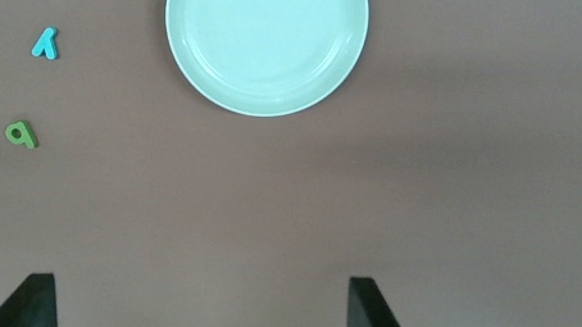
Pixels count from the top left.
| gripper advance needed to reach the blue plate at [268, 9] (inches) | 14 |
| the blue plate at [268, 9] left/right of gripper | right |
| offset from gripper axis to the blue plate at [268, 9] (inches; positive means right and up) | 2, 5 |
